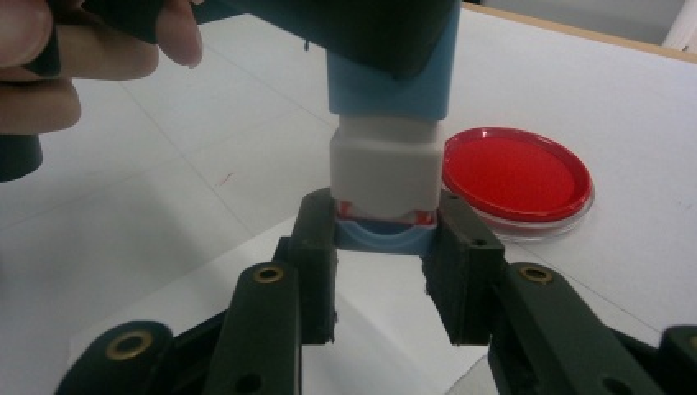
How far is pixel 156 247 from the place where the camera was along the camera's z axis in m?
0.171

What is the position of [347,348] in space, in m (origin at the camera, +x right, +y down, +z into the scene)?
(0.000, 0.056, 0.132)

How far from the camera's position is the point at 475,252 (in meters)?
0.068

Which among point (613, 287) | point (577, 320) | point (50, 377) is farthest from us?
point (613, 287)

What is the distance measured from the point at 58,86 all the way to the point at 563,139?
0.851ft

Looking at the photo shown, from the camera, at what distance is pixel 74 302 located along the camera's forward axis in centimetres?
15.1

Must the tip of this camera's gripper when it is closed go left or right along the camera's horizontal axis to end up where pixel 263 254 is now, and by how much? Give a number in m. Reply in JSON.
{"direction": "left", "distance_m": 0.048}

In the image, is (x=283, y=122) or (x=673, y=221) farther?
(x=283, y=122)

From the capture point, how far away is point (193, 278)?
0.157 m

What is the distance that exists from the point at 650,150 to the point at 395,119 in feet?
0.776

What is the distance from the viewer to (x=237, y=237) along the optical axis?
0.175m

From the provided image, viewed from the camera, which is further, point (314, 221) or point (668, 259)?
point (668, 259)

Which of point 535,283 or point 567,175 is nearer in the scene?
point 535,283

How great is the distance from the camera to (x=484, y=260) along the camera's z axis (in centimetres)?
6.8

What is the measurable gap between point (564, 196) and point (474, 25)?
297 millimetres

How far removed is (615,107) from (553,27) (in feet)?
0.757

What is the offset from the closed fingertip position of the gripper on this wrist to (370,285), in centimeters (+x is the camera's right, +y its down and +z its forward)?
(0.1, 3.1, 4.0)

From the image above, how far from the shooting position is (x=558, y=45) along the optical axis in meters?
0.349

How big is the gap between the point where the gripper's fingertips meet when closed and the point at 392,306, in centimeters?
5.1

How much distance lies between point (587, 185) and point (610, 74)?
18.9cm

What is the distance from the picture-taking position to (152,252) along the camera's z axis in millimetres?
169

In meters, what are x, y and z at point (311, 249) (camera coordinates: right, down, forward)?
(-0.006, 0.009, 0.063)

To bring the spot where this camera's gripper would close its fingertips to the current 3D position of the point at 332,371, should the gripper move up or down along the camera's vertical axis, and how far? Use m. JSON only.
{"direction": "down", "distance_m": 0.055}

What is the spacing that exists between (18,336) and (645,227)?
0.280 metres

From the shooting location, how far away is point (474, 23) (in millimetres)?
402

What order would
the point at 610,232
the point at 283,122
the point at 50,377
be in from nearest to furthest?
1. the point at 50,377
2. the point at 610,232
3. the point at 283,122

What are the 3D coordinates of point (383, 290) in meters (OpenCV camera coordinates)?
(0.015, 0.039, 0.150)
